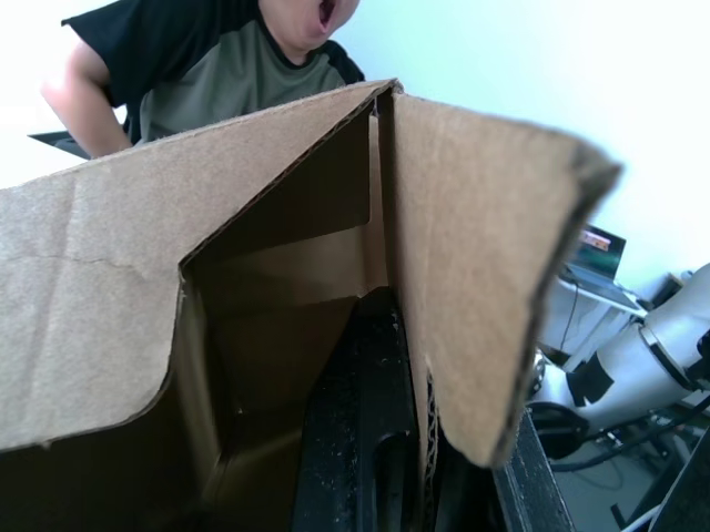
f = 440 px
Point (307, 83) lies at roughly 36.1 inches from the camera.
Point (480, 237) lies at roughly 2.2 inches from the camera.
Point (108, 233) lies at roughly 2.4 inches from the camera.
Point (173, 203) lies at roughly 2.4 inches from the camera.
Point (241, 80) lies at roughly 34.4 inches from the camera.
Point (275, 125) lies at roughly 2.5 inches from the camera.
